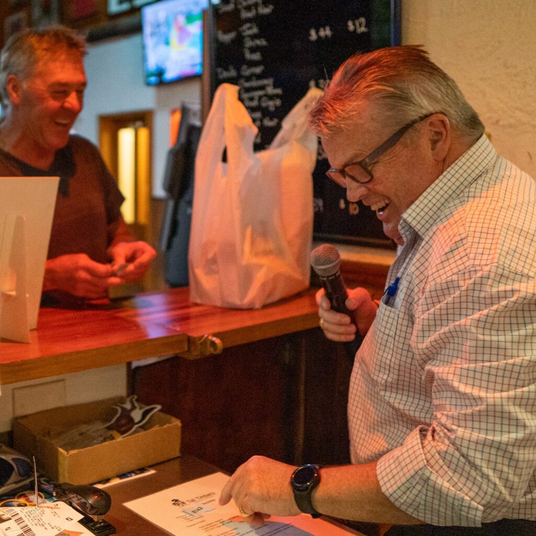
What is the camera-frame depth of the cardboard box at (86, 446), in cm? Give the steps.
Opposite edges: (18, 451), (181, 423)
Physical span across the view ≈ 36.7 cm
Span in the image = sqrt((181 - 18)^2 + (451 - 423)^2) = 165 px
Focal length ≈ 690 px
Depth = focal length * physical span / span in the image = 690 * 36.7 / 165 = 153.5 cm
